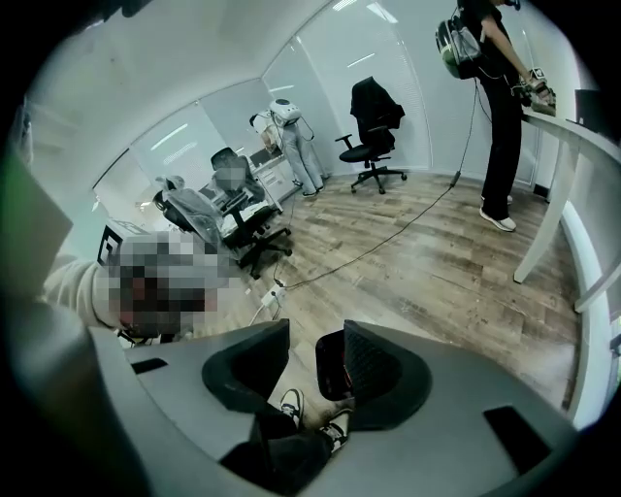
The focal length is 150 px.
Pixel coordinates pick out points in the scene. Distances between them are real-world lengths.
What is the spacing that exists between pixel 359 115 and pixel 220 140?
2093mm

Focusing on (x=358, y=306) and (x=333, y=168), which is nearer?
(x=358, y=306)

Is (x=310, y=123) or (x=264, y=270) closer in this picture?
(x=264, y=270)

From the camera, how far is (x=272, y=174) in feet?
8.376

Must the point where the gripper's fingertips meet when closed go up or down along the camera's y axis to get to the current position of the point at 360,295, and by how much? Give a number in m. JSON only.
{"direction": "down", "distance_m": 0.216}

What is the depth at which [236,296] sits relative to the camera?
1.279m

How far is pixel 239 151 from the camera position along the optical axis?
206.2 centimetres

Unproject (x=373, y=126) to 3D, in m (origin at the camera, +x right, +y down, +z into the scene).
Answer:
(0.672, -1.358, 1.289)

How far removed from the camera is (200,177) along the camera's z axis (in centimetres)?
184.9

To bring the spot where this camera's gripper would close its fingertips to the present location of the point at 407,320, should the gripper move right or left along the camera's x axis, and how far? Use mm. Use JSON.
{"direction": "right", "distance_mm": 462}

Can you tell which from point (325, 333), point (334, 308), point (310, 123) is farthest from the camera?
point (310, 123)

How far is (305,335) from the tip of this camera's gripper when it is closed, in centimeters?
79.5

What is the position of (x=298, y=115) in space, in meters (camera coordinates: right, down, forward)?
(-0.170, -1.609, 1.404)

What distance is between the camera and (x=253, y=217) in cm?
120.1

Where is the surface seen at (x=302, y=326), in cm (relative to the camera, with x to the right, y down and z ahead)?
(-6.1, 46.2, 81.4)

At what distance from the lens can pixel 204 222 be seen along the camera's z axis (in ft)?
3.204

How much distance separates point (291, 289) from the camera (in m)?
1.057

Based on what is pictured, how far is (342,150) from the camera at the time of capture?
2.084 meters

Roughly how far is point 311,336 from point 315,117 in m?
2.816

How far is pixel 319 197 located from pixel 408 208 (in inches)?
49.86

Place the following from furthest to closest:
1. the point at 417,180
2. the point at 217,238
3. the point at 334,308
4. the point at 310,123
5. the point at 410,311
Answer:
1. the point at 310,123
2. the point at 417,180
3. the point at 217,238
4. the point at 334,308
5. the point at 410,311

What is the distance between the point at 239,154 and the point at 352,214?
2.154 metres

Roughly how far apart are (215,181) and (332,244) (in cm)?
158.3

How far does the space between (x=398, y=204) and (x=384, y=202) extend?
0.468 feet

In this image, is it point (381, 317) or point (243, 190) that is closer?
point (381, 317)

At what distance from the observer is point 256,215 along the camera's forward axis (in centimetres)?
121.2

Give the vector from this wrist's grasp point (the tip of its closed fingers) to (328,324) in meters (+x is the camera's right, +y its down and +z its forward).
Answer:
(0.095, 0.368, 0.654)
